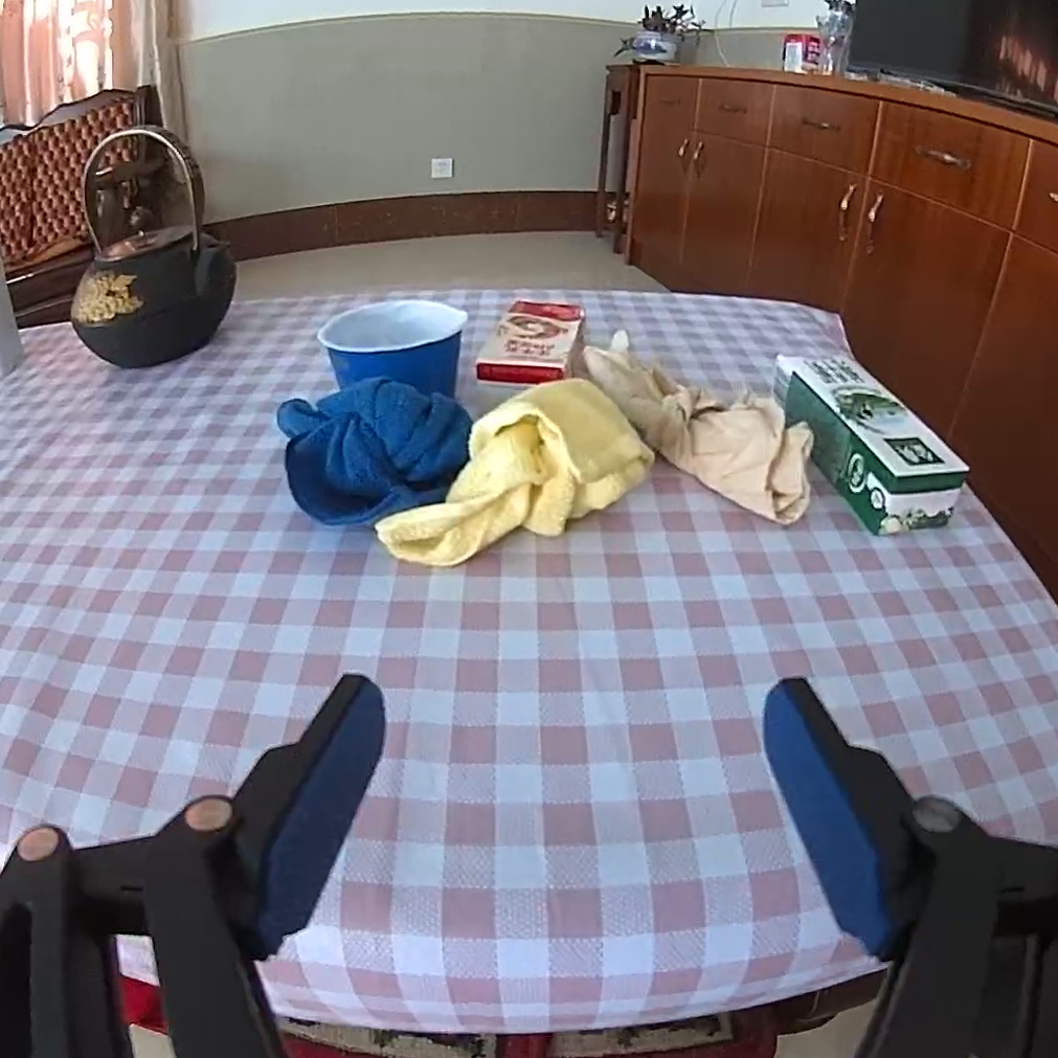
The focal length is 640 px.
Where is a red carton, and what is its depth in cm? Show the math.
Location: (531, 338)
Edge pixels: (487, 340), (582, 347)
Apparent size = √((582 − 487)² + (347 − 340)²) = 95 px
True size ≈ 5.6 cm
Distance = focal length × true size ÷ apparent size = 640 × 5.6 ÷ 95 = 37.7 cm
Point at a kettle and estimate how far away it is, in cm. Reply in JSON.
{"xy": [151, 298], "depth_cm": 38.0}
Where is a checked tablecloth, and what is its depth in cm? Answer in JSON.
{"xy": [586, 644], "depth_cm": 23.4}
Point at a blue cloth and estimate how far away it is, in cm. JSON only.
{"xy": [365, 453], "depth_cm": 27.6}
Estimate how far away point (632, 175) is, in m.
2.080
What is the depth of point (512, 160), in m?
2.368
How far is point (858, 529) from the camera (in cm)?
29.5
